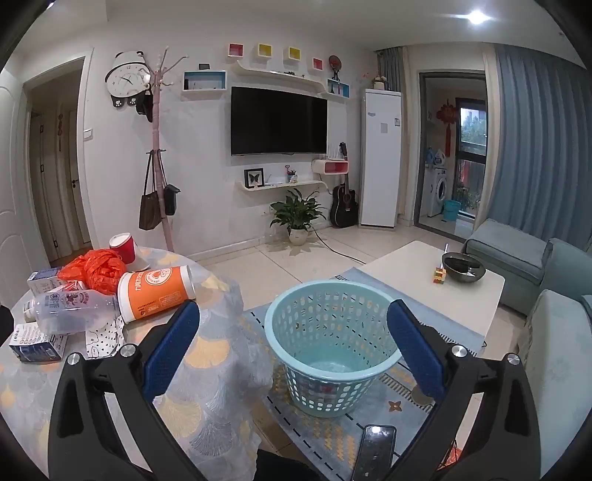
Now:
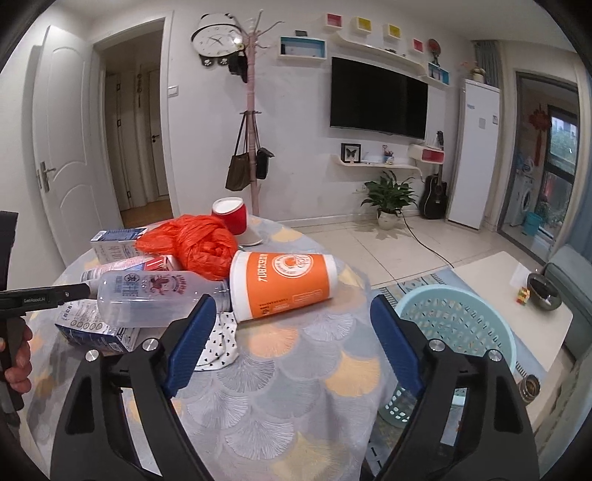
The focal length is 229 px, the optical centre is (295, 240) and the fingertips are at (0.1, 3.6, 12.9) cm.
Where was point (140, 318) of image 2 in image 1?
[64, 327]
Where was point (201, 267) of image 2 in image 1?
[100, 286]
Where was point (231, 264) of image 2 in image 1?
[119, 281]
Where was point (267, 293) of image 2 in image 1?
[142, 299]
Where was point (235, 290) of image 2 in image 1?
[121, 300]
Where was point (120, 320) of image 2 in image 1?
[51, 331]
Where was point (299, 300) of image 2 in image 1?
[165, 301]
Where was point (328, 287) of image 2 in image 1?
[184, 289]
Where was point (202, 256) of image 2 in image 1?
[100, 278]
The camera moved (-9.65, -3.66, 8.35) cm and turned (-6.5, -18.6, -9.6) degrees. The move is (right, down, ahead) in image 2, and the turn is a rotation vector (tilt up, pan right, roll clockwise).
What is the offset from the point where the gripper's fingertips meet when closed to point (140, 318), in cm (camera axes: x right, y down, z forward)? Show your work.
Match in image 1: (64, 327)
Lens distortion: too large to triangulate
Estimated depth ≈ 17.3 cm
Right of the camera ≈ -15.0 cm
Down from the camera ≈ 7.5 cm
Offset = (right, down, depth) - fingertips = (-15.0, 7.5, 17.3) - (0.1, 3.6, 12.9) = (-15.1, 3.9, 4.4) cm
Between the fingers? no
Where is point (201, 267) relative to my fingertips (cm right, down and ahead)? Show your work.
Match in image 1: (100, 286)
Lens distortion: too large to triangulate
Estimated depth ≈ 24.4 cm
Right of the camera ≈ -10.7 cm
Down from the camera ≈ 3.1 cm
Offset = (right, down, depth) - fingertips = (-10.7, 3.1, 24.4) - (0.1, 3.6, 12.9) = (-10.8, -0.5, 11.5) cm
Between the fingers? no
